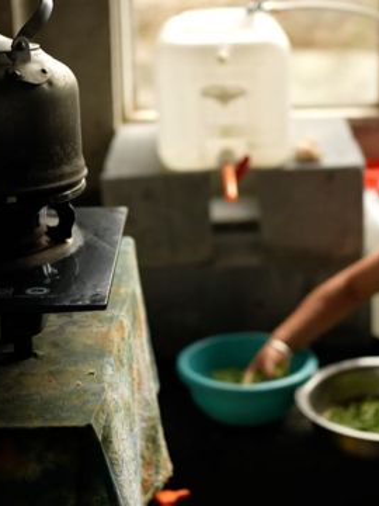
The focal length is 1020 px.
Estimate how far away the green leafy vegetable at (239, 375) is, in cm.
304.9
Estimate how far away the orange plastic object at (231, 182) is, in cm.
304.3
